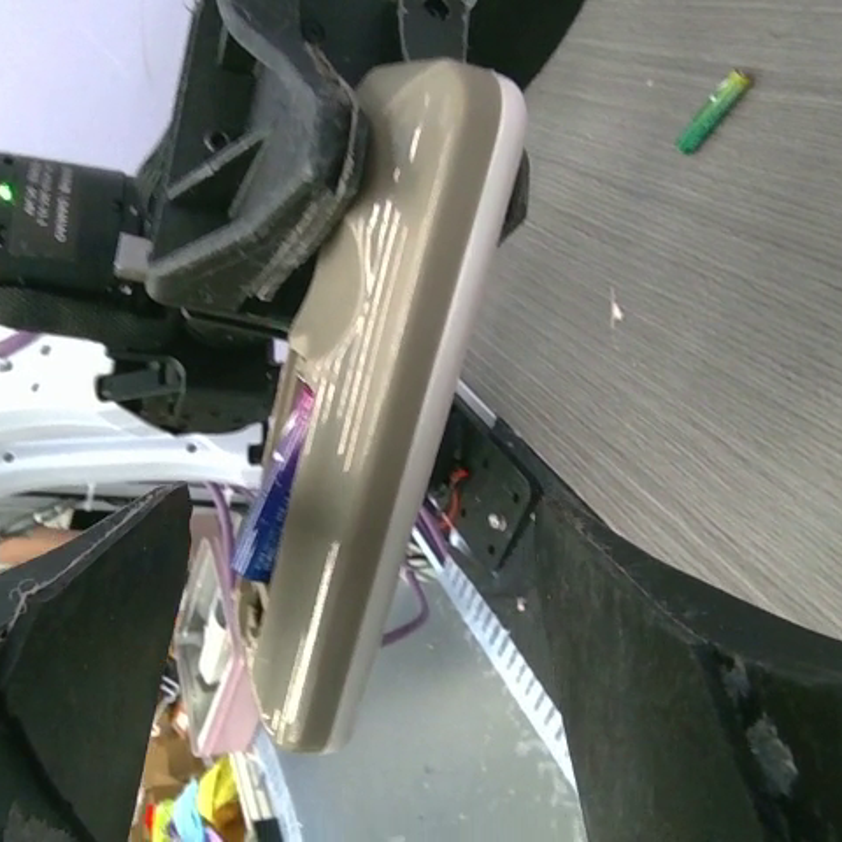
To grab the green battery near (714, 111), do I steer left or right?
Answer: right
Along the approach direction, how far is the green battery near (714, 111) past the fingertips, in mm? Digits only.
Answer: 268
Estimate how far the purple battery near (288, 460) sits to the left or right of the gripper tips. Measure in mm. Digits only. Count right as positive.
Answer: -14
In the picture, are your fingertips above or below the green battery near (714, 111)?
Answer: below
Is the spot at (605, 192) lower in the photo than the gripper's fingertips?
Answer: no
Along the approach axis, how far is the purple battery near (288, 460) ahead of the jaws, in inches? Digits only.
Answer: 0.3
